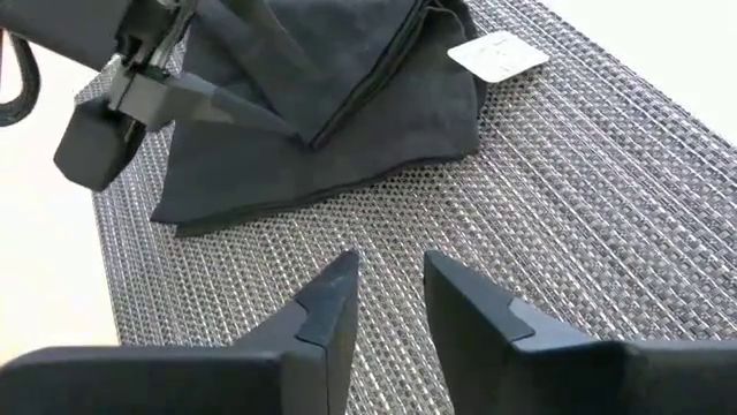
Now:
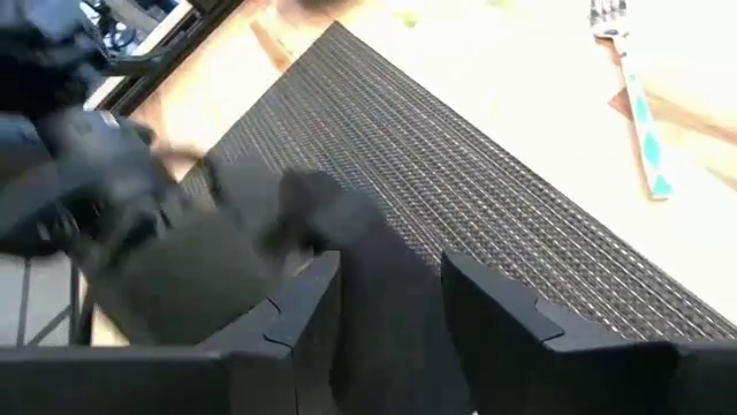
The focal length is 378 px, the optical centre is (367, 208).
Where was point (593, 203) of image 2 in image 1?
[670, 79]
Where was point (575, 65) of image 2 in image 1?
out of view
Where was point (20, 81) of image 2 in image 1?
moved
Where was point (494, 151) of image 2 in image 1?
[543, 16]
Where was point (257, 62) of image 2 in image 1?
out of view
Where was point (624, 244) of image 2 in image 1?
[707, 129]
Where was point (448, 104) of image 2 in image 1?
out of view
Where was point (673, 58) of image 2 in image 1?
out of view
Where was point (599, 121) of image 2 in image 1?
out of view
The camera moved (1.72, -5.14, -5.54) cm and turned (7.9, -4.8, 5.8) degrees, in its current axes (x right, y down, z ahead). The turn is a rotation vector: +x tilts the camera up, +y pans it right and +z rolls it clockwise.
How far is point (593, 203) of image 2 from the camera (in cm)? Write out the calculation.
Same point in image 1: (670, 79)
Lens distortion: small
Corrected for the turn = (670, 79) rotated by (-7.9, 4.8, -5.8) degrees = (698, 96)
Shift in y = 96 - 203 = -107 px
Pixels from centre = 96 - 208 = -112 px
Depth = (focal length * move down - pixels from centre * move ahead) / shift = (378 * (-5.14) - (-112) * (-5.54)) / (-107) = (-1942.92 - 620.48) / (-107) = -2563.4 / (-107) = 24.0 cm
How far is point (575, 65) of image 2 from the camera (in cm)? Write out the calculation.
Same point in image 1: out of view, so can't triangulate
Estimated depth: about 27.6 cm
